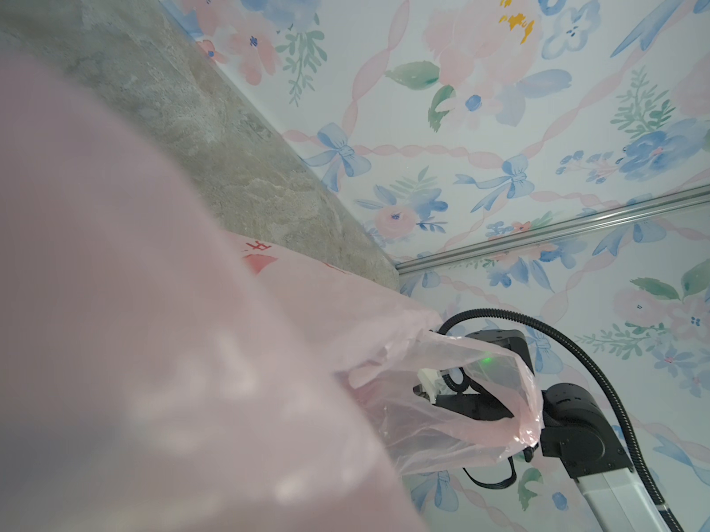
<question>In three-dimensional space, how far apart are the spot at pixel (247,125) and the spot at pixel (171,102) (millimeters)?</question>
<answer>about 128 millimeters</answer>
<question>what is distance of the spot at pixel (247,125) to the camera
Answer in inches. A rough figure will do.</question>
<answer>about 19 inches</answer>
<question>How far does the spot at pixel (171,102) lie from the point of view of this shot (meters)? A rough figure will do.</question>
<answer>about 0.37 meters</answer>
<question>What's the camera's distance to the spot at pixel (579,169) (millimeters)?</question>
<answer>about 682 millimeters</answer>
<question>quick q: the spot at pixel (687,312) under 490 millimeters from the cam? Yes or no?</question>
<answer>no</answer>
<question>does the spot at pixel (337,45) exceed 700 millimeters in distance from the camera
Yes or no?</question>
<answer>no</answer>
